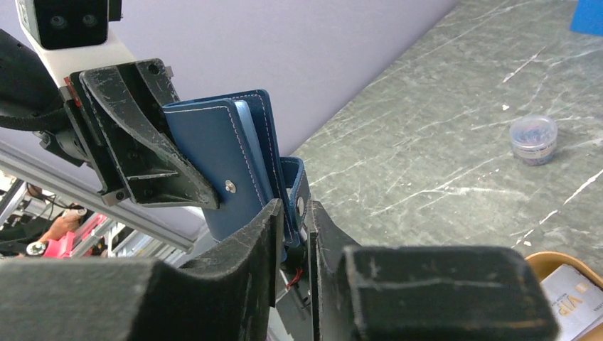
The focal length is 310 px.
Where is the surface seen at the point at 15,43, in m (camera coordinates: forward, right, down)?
(0.234, -0.223, -0.096)

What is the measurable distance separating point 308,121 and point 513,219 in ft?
1.66

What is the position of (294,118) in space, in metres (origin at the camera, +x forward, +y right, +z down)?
(0.787, -0.031, -0.127)

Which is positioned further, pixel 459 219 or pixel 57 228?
pixel 57 228

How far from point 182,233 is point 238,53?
1.597ft

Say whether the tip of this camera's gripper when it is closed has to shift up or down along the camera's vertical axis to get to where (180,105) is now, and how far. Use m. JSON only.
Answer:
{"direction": "up", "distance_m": 0.056}

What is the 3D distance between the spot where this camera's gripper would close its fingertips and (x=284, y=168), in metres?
0.04

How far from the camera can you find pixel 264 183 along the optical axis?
17.0cm

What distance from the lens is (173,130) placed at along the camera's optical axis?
19.4 centimetres

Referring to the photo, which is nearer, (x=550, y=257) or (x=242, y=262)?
(x=242, y=262)

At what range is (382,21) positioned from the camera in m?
0.75

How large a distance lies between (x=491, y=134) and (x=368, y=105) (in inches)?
11.66

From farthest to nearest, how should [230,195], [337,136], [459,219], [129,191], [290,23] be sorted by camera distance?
[337,136] → [290,23] → [459,219] → [129,191] → [230,195]

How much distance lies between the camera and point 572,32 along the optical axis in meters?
0.57

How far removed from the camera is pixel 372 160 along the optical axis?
659mm

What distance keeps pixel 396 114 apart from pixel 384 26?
0.783ft

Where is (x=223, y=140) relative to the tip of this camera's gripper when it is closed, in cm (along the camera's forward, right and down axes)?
(1.9, -4.0, -3.4)

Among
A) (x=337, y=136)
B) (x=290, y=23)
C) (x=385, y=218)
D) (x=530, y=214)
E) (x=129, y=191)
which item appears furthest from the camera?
(x=337, y=136)

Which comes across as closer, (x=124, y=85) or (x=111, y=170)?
(x=124, y=85)

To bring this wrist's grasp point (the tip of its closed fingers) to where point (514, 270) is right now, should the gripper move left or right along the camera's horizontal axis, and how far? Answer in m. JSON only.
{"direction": "right", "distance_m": 0.029}

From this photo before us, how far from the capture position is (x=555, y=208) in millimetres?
432

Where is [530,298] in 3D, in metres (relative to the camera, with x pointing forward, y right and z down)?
(0.031, 0.022, 0.013)

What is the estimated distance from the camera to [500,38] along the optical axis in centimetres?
65.6

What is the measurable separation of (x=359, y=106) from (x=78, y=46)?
2.109 ft

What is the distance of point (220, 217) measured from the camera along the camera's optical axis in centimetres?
20.5

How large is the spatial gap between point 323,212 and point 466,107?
58.7 cm

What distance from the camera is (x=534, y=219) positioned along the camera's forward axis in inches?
17.30
